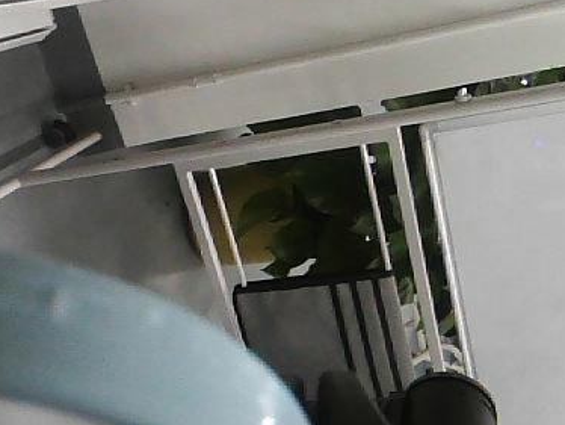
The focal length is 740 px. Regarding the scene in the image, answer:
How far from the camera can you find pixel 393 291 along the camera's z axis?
1223 millimetres

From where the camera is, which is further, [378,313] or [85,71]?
[85,71]

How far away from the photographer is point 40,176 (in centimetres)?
131.4

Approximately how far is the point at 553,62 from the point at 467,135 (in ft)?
1.02

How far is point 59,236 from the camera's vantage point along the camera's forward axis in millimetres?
1530

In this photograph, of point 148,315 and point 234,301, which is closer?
point 148,315

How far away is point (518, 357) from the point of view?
3.973 feet

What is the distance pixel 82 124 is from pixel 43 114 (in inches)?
3.42

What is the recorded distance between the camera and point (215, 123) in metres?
1.52

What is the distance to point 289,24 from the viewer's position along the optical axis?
1407mm

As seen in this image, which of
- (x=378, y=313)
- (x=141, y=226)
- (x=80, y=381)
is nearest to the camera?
(x=80, y=381)

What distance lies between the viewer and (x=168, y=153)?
1.24 metres

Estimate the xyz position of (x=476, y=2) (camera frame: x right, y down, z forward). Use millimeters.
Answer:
(337, -364, 1297)

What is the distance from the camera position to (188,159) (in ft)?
3.97

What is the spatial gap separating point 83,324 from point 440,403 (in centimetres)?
39.8

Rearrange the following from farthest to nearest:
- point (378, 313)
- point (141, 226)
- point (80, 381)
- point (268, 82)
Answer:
point (141, 226) → point (268, 82) → point (378, 313) → point (80, 381)

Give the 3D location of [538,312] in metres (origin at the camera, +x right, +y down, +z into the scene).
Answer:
(0.408, 0.160, 1.172)

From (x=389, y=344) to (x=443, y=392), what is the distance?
82.5 cm

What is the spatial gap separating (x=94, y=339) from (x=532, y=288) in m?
1.17

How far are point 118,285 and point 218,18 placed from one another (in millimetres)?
1420

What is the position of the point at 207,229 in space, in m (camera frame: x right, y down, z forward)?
(-0.130, 0.030, 1.300)

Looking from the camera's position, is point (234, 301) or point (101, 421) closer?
point (101, 421)

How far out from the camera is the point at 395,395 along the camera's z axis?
46.8 cm
